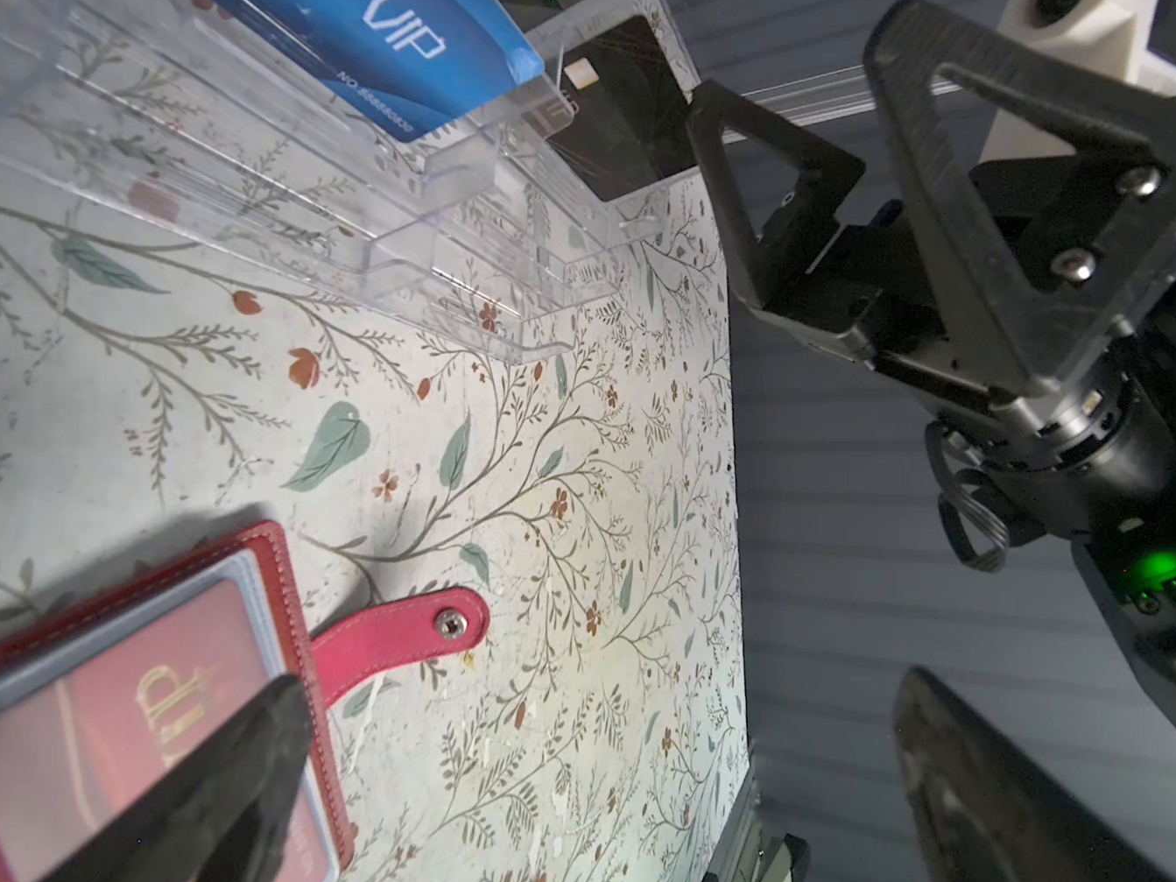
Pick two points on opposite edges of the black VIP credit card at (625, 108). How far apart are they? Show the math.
Actual span ≈ 4.9 cm
Edge pixels: (552, 144), (678, 84)
Span in the image = √((678 - 552)² + (144 - 84)²) = 140 px
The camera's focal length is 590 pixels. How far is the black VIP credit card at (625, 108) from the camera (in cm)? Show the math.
Depth = focal length · actual span / span in the image = 590 · 4.9 / 140 = 20.6 cm
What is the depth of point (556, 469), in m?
0.316
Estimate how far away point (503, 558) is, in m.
0.268
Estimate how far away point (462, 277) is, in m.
0.250
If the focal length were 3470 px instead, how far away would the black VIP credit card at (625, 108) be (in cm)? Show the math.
Depth = focal length · actual span / span in the image = 3470 · 4.9 / 140 = 121.5 cm
